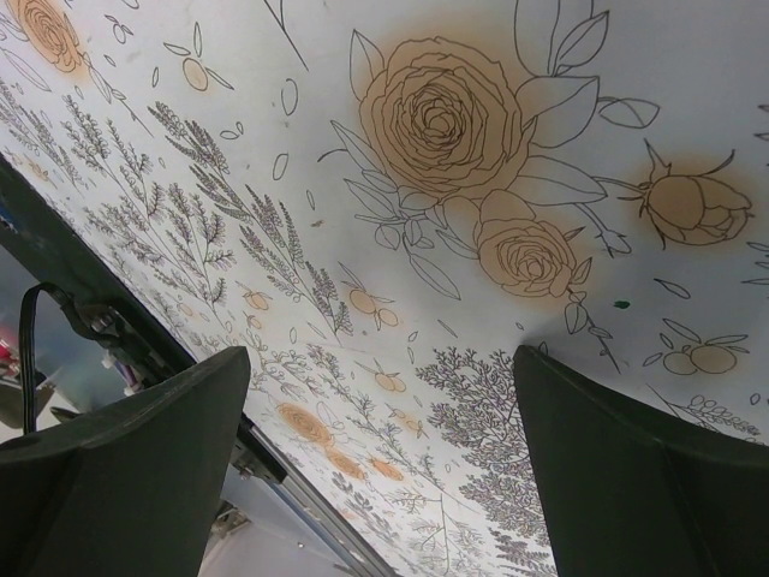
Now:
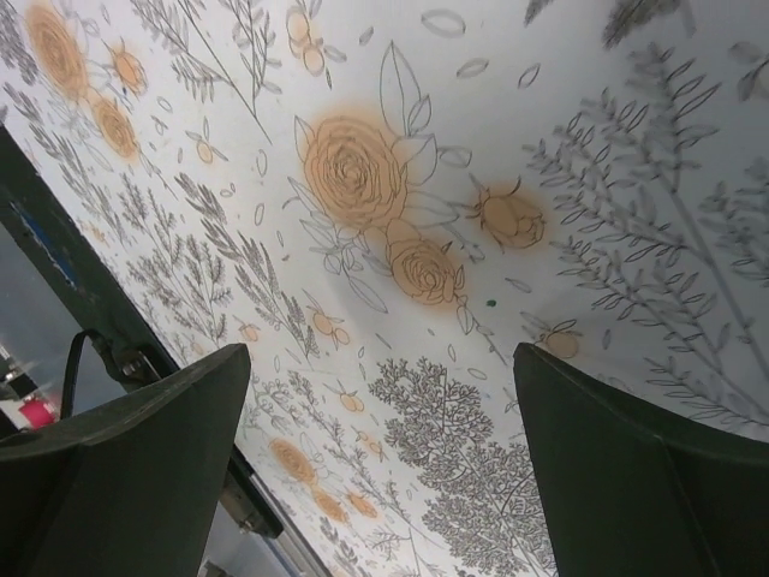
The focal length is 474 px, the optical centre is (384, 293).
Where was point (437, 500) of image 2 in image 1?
[483, 477]
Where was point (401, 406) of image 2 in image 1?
[457, 393]
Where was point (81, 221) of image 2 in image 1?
[11, 153]
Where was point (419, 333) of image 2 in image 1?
[502, 326]
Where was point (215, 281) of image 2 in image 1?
[211, 241]
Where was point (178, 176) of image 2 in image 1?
[153, 105]
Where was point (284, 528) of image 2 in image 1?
[288, 474]
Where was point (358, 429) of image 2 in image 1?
[394, 407]
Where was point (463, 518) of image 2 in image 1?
[510, 494]
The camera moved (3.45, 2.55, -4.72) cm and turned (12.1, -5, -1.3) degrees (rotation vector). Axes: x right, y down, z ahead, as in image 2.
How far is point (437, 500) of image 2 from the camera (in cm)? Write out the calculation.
Same point in image 1: (483, 477)
Lens distortion: small
Without the rotation = (483, 477) rotated by (-12.1, 5, 1.3) degrees = (536, 614)
Parallax in y = 614 − 500 = 114 px
Pixels from centre = 614 − 293 = 321 px
Depth = (focal length × move down − pixels from centre × move ahead) ÷ parallax = (474 × 2.55 − 321 × (-4.72)) ÷ 114 = (1208.7 − (-1515.12)) ÷ 114 = 2723.82 ÷ 114 = 23.9 cm
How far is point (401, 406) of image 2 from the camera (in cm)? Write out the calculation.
Same point in image 1: (457, 393)
Lens distortion: small
Without the rotation = (457, 393) rotated by (-12.1, 5, 1.3) degrees = (503, 510)
Parallax in y = 510 − 406 = 104 px
Pixels from centre = 510 − 293 = 217 px
Depth = (focal length × move down − pixels from centre × move ahead) ÷ parallax = (474 × 2.55 − 217 × (-4.72)) ÷ 104 = (1208.7 − (-1024.24)) ÷ 104 = 2232.94 ÷ 104 = 21.5 cm
